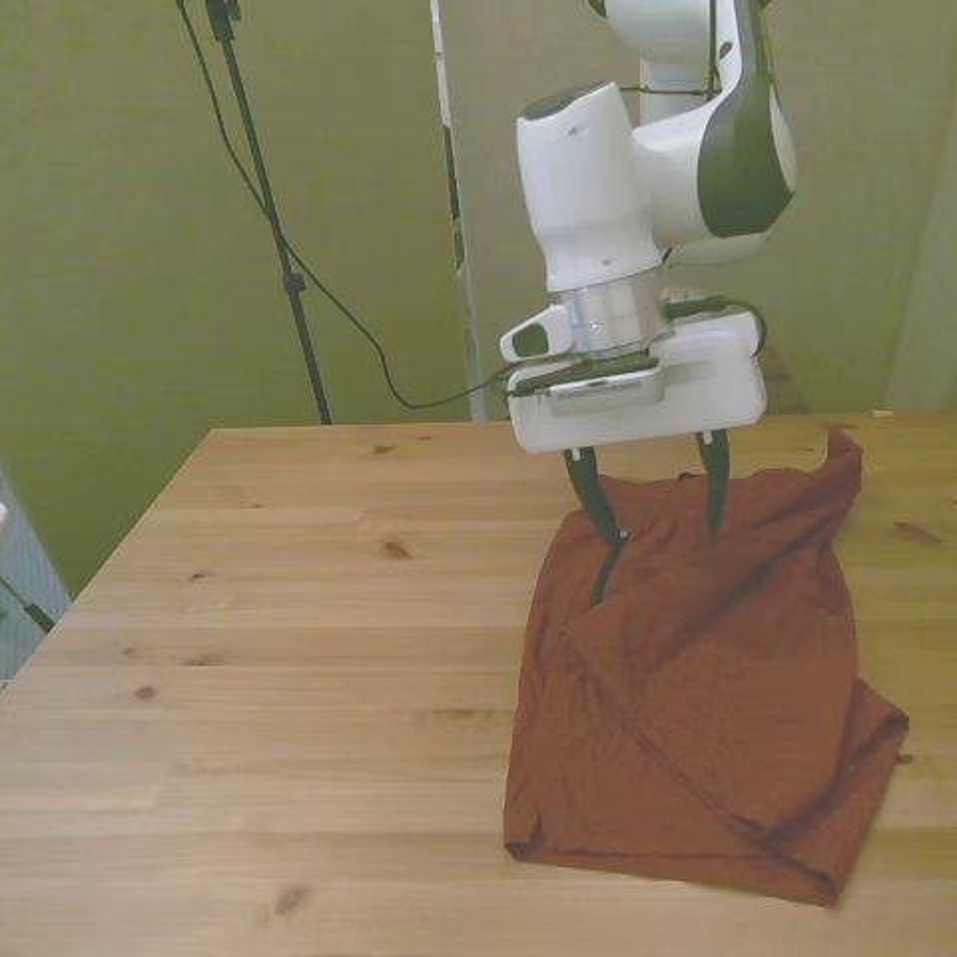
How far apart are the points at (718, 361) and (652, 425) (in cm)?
7.1
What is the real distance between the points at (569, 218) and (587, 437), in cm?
17.2
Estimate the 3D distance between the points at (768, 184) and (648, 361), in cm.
15.0
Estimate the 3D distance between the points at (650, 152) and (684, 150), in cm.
2.7
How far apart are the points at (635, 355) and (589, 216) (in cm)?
10.5
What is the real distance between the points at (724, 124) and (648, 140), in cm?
6.0
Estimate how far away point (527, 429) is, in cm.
64.3
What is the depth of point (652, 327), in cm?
56.8
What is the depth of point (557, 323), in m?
0.578
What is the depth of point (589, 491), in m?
0.655
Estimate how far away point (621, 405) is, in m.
0.608
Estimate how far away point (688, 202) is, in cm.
58.2
